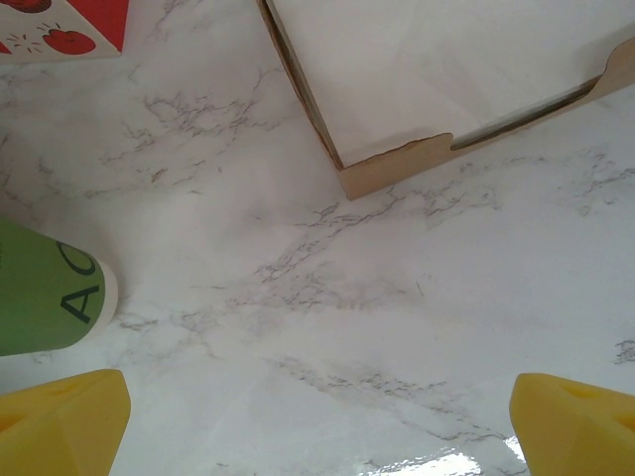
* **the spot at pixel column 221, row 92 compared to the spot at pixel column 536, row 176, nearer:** The spot at pixel column 536, row 176
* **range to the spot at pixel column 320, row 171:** 0.26 meters
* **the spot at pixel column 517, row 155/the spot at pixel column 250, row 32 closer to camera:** The spot at pixel column 517, row 155
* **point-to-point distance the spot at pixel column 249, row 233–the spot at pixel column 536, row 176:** 0.19 meters
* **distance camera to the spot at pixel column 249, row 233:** 0.27 meters
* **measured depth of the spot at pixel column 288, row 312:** 0.25 meters
